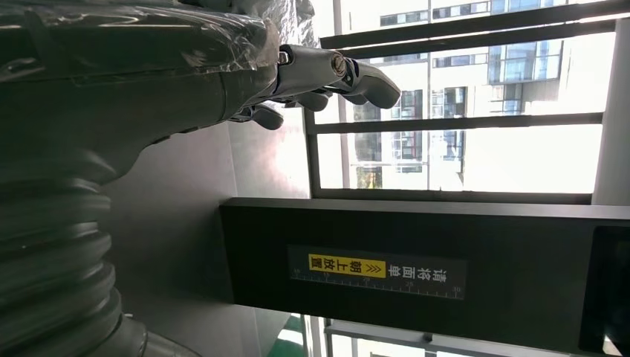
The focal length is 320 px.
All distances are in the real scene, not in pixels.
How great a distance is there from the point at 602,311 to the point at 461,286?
0.12m

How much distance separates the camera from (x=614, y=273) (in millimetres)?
285

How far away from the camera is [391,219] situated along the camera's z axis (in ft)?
1.12

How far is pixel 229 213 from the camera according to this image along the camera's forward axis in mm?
409

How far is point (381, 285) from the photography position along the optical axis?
14.17 inches

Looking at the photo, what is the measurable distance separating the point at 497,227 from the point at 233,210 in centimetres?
29.8

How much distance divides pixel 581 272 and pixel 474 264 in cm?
9.1

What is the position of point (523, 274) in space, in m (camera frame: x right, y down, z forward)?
(0.204, 0.091, 0.309)

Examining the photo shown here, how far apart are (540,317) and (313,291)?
0.24m

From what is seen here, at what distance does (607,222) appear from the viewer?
27.9 cm

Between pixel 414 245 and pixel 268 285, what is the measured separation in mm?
193

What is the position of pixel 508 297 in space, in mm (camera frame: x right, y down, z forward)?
(195, 117, 319)

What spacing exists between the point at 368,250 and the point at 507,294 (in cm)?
14.4

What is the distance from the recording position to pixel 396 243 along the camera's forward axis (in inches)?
13.54

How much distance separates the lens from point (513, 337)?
326 mm

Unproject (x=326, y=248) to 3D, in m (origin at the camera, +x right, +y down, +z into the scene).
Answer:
(0.013, 0.078, 0.372)

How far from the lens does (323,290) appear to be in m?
0.39

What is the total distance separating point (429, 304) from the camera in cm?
34.7

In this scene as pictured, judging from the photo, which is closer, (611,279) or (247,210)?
(611,279)
